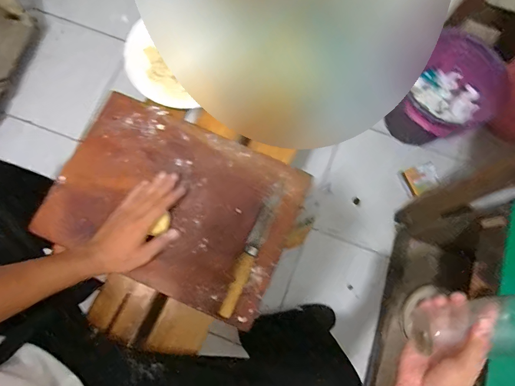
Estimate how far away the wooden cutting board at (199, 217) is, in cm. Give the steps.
Edge pixels: (63, 164), (277, 263)
Actual size across the view ≈ 40.4 cm
Size in pixels = √((277 - 63)² + (263 - 164)²) = 236 px
Focal length ≈ 360 px
Distance from the camera = focal length × actual size / size in pixels = 360 × 40.4 / 236 = 61.6 cm
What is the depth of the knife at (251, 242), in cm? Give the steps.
Edge pixels: (279, 182), (223, 318)
Actual size across the view ≈ 23.9 cm
Size in pixels = √((279 - 223)² + (318 - 182)²) = 147 px
Distance from the camera = focal length × actual size / size in pixels = 360 × 23.9 / 147 = 58.5 cm
